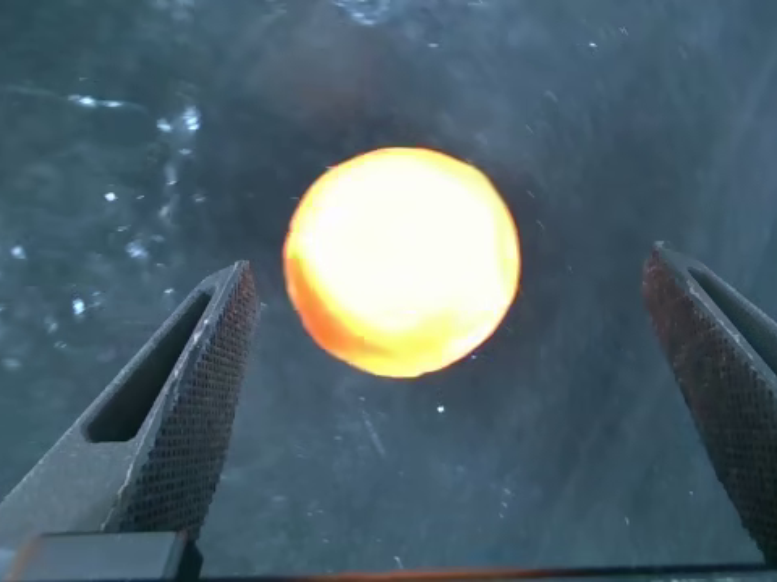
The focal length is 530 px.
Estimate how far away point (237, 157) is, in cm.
18.4
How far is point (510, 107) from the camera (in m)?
0.198
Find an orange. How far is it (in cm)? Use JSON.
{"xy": [400, 248], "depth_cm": 13.1}
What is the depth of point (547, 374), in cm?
20.9
